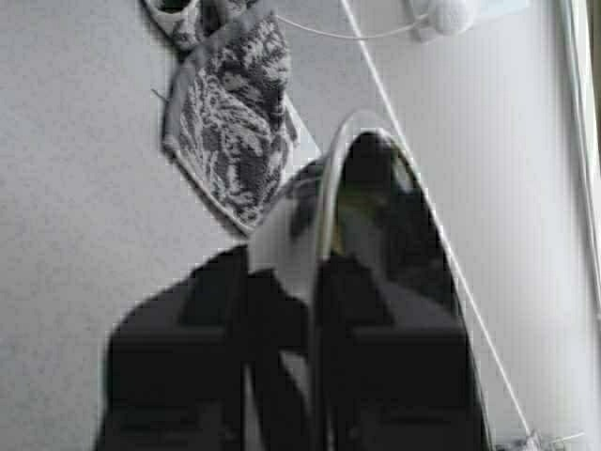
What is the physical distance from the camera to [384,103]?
713mm
